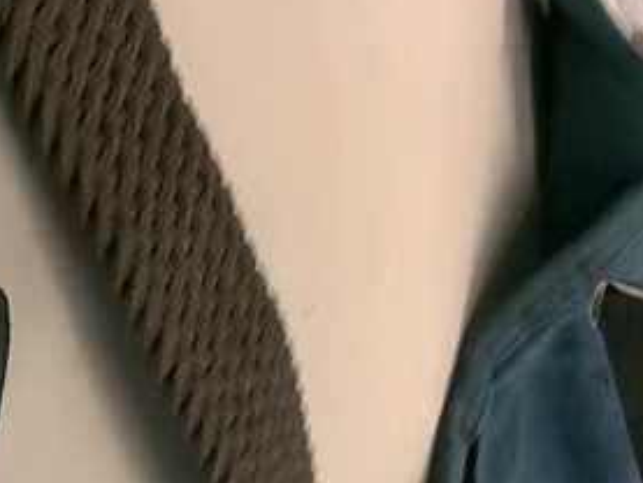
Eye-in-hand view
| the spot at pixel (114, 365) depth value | 11 cm |
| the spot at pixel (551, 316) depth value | 25 cm |
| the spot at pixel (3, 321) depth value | 9 cm |
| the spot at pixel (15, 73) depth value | 9 cm |
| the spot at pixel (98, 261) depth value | 11 cm |
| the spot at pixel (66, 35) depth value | 10 cm |
